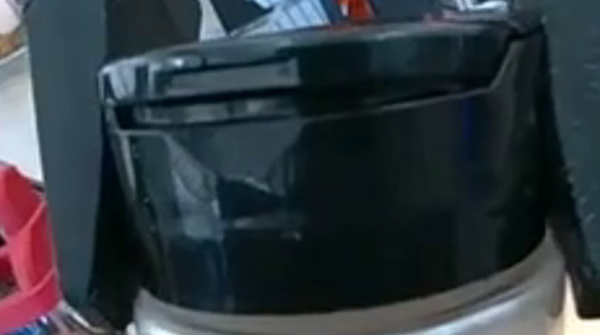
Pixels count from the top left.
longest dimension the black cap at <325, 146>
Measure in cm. 3.8
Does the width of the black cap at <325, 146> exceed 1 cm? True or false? True
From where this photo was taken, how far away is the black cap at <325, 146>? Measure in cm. 6.9
